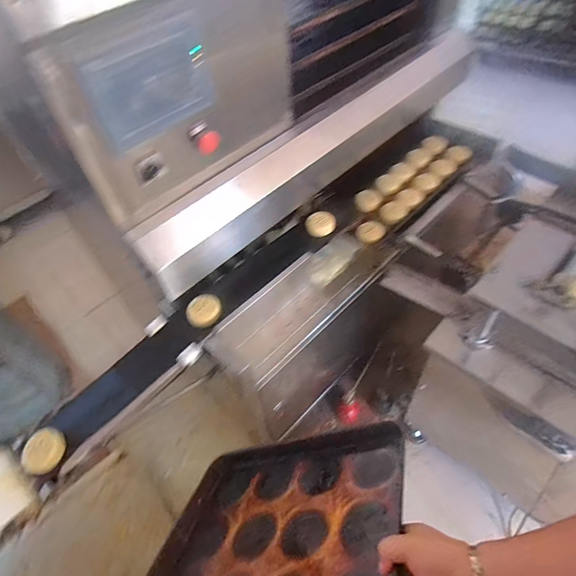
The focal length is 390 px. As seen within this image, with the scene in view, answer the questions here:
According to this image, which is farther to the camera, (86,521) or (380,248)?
(86,521)

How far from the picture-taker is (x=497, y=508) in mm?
1192

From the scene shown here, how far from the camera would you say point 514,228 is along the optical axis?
4.189 ft

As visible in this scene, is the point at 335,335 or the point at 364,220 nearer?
the point at 364,220

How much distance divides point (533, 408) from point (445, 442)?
0.442 metres

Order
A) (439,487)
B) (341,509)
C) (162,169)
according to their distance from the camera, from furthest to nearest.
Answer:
(439,487) > (162,169) > (341,509)

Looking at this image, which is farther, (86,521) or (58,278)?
(58,278)

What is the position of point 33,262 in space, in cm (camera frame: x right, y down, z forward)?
(-126.5, -12.4, 195.9)

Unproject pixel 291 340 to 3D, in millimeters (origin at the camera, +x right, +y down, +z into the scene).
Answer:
(8, 130, 969)

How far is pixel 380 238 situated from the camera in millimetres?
1110

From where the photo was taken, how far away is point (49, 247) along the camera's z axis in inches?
78.62

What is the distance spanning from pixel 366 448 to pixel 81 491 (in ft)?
3.768

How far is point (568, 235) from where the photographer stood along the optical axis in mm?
1137

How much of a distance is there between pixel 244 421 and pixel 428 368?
608mm

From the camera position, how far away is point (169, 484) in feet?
4.203

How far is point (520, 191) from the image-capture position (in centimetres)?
131.7

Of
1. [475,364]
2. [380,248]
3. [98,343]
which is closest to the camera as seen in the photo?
[475,364]

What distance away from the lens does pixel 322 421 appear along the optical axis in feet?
4.949

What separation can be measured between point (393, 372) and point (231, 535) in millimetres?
965

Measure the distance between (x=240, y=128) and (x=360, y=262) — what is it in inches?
18.18

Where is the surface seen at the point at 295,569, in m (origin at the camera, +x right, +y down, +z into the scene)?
(0.009, 0.365, 0.502)

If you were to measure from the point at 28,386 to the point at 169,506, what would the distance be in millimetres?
617

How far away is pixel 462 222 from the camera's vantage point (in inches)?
62.15
